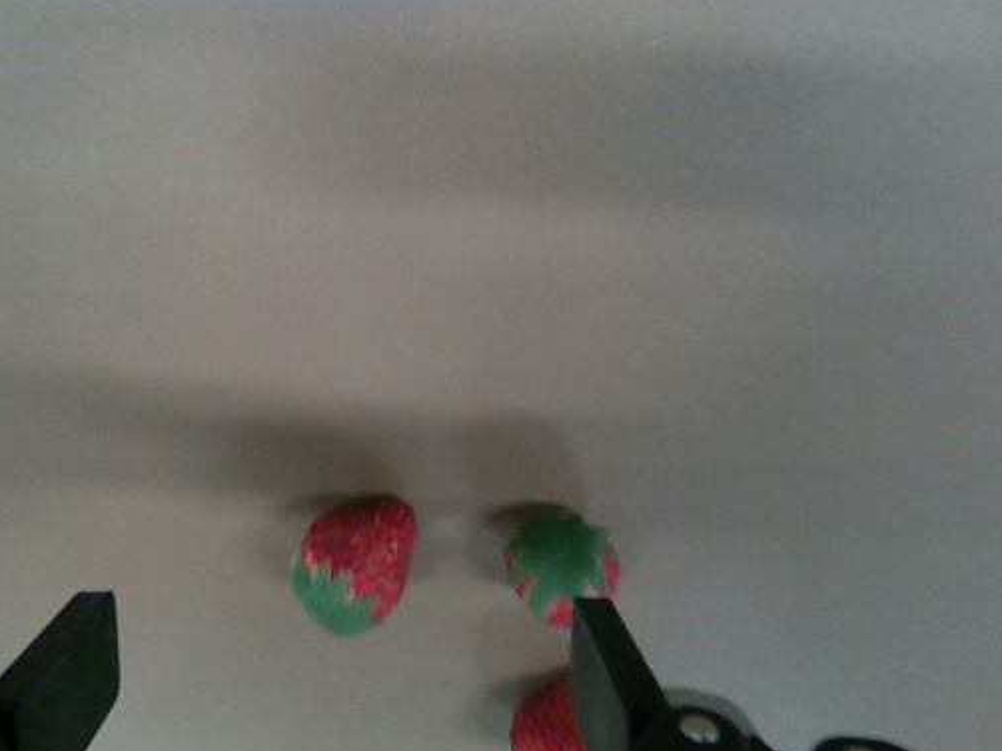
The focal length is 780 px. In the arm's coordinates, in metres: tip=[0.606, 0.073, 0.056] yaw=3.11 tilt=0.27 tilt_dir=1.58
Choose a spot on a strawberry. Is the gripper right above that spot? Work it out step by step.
Strawberry: pixel (350, 568)
Where the gripper would land: (358, 463)
Offset right in the picture ≈ -0.002 m
Offset up in the picture ≈ -0.017 m
Picture right, in the arm's axes = (cos(yaw), sin(yaw)) = (cos(3.11), sin(3.11)) = (-1.000, 0.032)
Picture up, in the arm's axes = (-sin(yaw), cos(yaw)) = (-0.032, -1.000)
Move = offset right · picture right + offset up · picture up = -0.002 · (-1.000, 0.032) + (-0.017) · (-0.032, -1.000) = (0.003, 0.017) m
New position = tip + move = (0.606, 0.073) + (0.003, 0.017) = (0.609, 0.090) m
Length of the move = √(0.003² + 0.017²) = 0.017 m
Lined up (within 0.02 m)? 0.017 < 0.02, so yes
